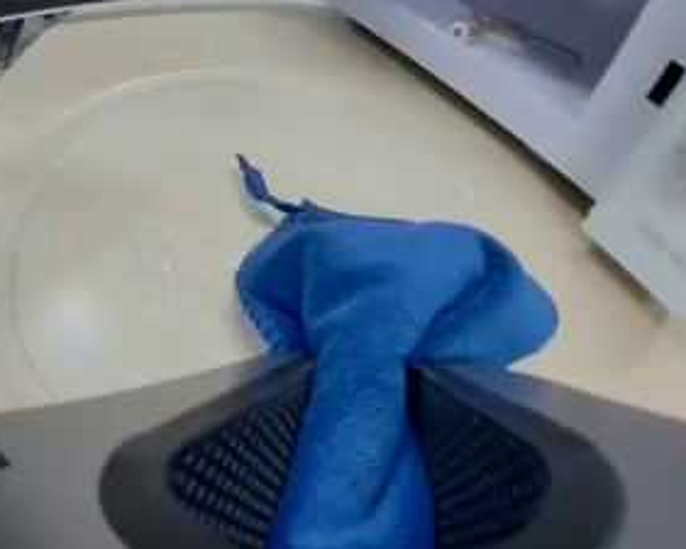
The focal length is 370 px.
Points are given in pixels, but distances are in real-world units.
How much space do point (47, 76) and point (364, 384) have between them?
271 millimetres

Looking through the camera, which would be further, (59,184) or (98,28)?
(98,28)

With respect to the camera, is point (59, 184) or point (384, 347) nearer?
point (384, 347)

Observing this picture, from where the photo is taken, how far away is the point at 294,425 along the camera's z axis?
111 millimetres

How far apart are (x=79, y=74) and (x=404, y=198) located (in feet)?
0.755

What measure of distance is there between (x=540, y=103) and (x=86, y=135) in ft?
0.894

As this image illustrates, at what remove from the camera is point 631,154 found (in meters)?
0.162

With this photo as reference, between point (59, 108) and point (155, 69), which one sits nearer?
point (59, 108)

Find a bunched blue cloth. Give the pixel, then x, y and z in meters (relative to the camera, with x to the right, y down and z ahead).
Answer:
(377,333), at (0.010, 0.017, 0.111)

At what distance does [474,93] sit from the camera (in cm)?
23.0

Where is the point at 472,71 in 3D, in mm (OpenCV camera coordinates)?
(93, -140, 223)

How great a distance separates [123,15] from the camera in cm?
24.4

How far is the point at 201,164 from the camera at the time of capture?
6.95 inches

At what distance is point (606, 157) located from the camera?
17.7 centimetres

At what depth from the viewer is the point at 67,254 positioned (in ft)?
0.446

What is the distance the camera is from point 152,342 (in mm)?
130

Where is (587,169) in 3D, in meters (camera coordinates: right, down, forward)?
(0.149, -0.057, 0.191)

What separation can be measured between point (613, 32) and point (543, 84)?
17.3 cm
